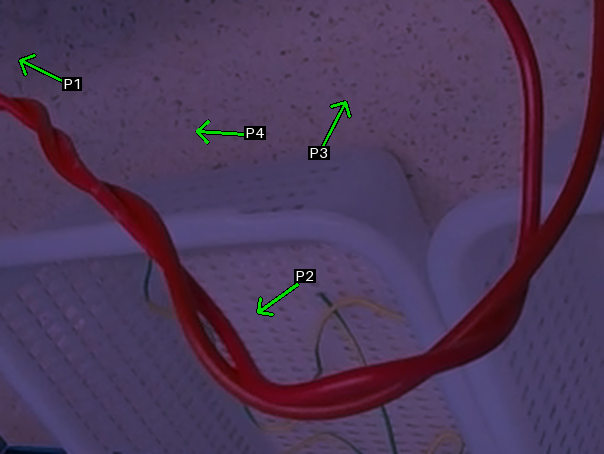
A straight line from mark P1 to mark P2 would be 21 cm long.
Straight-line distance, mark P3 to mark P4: 9 cm.
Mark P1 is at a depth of 43 cm.
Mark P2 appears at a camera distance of 50 cm.
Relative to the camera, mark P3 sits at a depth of 38 cm.
